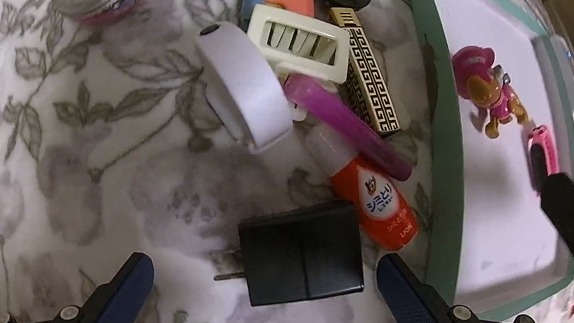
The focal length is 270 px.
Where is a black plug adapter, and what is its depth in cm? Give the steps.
Location: (302, 255)
Endpoints: (242, 263), (361, 244)
Apparent span = √((361 − 242)² + (263 − 244)²) = 121 px
Physical span ≈ 5.1 cm
Depth = focal length × physical span ÷ apparent span = 270 × 5.1 ÷ 121 = 11.4 cm
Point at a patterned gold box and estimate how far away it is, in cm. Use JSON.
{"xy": [368, 74], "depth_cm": 12.8}
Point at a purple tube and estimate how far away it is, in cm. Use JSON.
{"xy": [346, 124], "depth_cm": 10.5}
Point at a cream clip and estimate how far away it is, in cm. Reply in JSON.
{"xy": [299, 40], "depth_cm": 12.4}
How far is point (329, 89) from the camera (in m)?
0.13
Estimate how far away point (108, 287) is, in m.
0.08
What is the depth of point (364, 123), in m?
0.11
